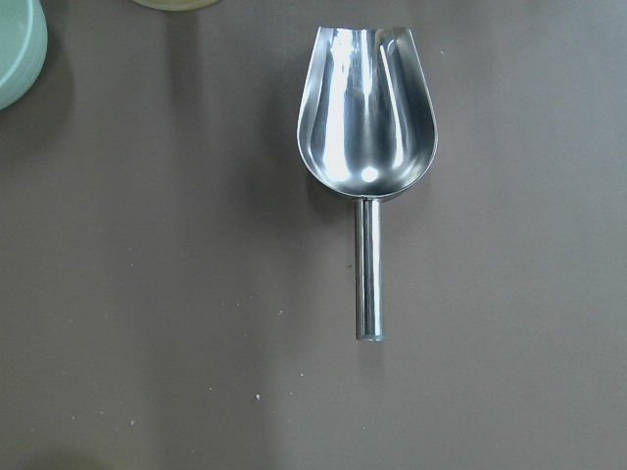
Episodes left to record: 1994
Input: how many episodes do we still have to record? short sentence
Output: There are 1994 episodes left to record.
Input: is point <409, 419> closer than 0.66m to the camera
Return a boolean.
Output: True
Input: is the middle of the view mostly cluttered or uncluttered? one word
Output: Uncluttered
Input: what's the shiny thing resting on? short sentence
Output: The metal scoop is resting on a flat grey-brown surface.
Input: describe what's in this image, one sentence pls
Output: A shiny metal scoop lies on a plain grey-brown surface, with part of a pale green rounded item at the top left and a bit of a yellowish one at the top edge.
